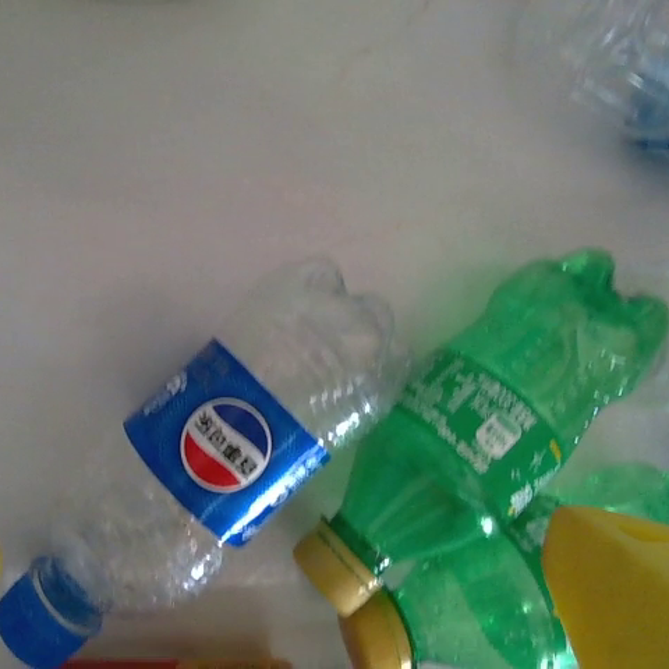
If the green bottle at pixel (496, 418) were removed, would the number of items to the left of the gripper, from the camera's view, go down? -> no
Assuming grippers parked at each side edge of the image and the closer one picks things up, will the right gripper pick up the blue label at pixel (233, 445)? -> no
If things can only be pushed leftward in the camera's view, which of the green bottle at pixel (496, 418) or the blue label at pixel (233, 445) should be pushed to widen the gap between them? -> the blue label
